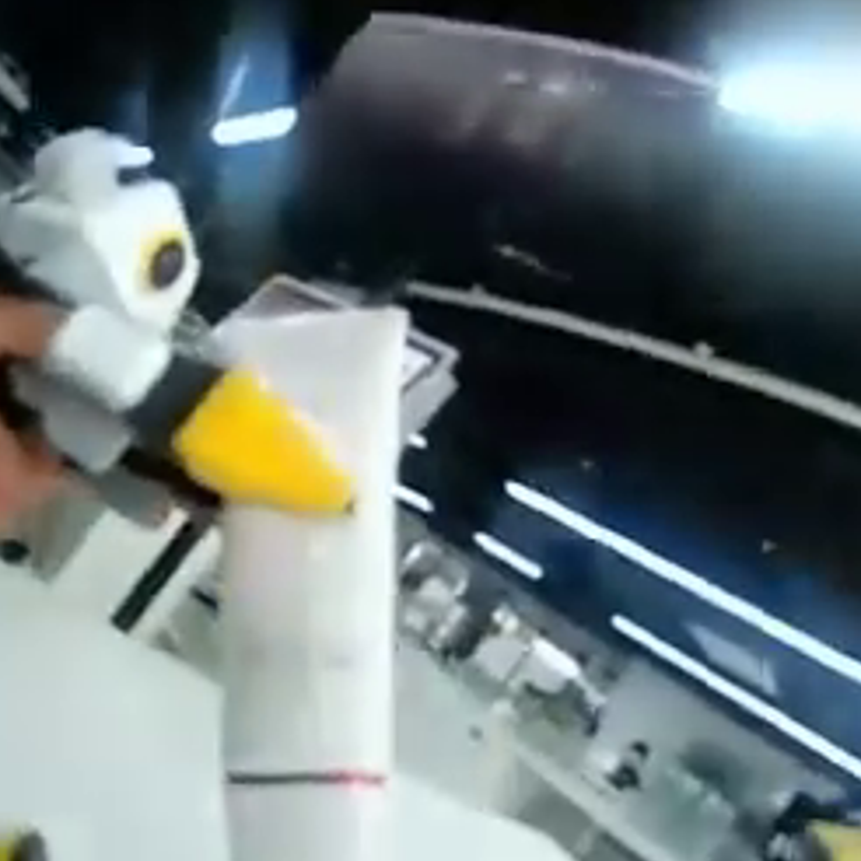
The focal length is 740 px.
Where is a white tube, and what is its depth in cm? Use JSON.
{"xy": [306, 610], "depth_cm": 18.8}
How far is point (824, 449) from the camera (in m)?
3.196
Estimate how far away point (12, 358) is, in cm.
21.3
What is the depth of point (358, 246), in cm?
88.7
